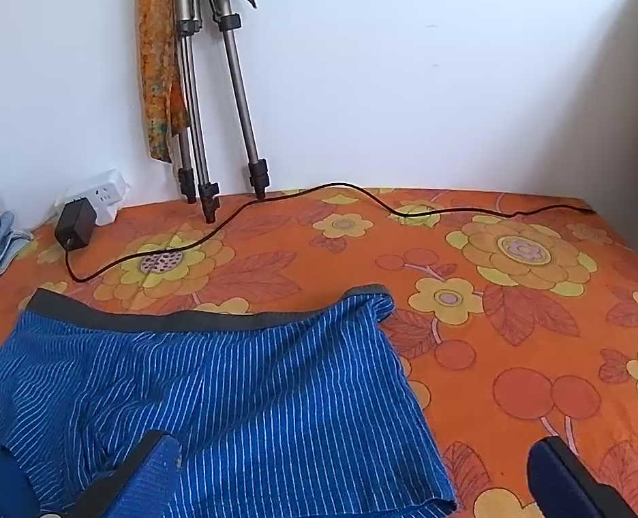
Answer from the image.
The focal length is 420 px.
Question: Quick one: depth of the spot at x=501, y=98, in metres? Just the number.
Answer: 0.504

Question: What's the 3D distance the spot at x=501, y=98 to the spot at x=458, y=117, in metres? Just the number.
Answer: 0.067

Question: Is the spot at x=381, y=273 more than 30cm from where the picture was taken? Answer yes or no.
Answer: yes

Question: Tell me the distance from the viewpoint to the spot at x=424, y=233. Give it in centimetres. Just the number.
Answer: 46.1

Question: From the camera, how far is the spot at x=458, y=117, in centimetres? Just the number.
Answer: 52.5

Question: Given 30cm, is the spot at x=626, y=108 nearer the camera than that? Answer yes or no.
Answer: no

